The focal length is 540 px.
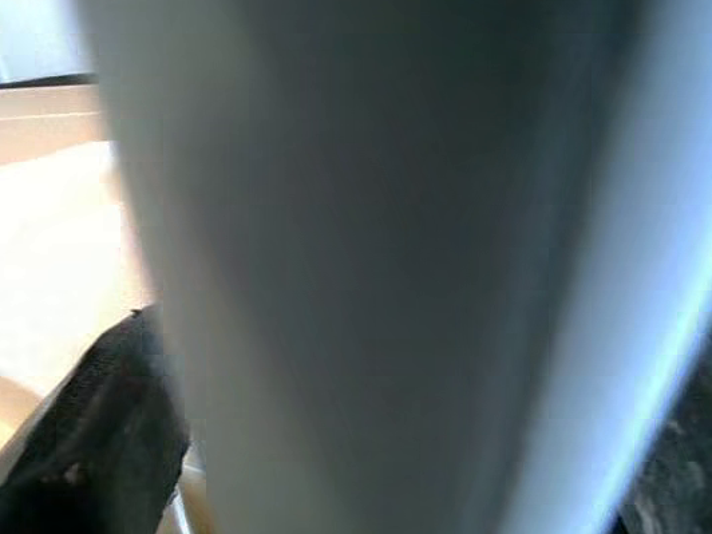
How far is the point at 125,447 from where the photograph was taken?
66 mm

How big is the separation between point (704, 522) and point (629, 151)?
4.3cm

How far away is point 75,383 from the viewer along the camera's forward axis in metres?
0.066

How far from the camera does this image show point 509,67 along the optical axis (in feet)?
0.163

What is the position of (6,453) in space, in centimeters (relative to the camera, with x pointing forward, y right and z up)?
(6.2, -4.1, -2.2)

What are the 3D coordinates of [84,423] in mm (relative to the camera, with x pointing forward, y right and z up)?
(62, -32, -18)

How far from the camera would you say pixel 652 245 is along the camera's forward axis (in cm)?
7.1

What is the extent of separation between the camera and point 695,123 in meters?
0.068

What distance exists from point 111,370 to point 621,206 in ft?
0.214

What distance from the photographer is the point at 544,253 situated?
59mm

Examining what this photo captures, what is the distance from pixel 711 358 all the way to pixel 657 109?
0.095ft

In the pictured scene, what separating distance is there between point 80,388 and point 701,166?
0.085 meters

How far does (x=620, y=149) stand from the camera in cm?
6.2

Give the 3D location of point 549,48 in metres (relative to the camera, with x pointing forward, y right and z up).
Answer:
(0.051, 0.018, 0.020)

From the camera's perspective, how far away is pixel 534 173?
0.180 feet

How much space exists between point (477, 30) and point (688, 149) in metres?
0.038

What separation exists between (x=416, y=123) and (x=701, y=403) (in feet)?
0.153

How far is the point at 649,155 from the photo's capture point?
6.5 centimetres
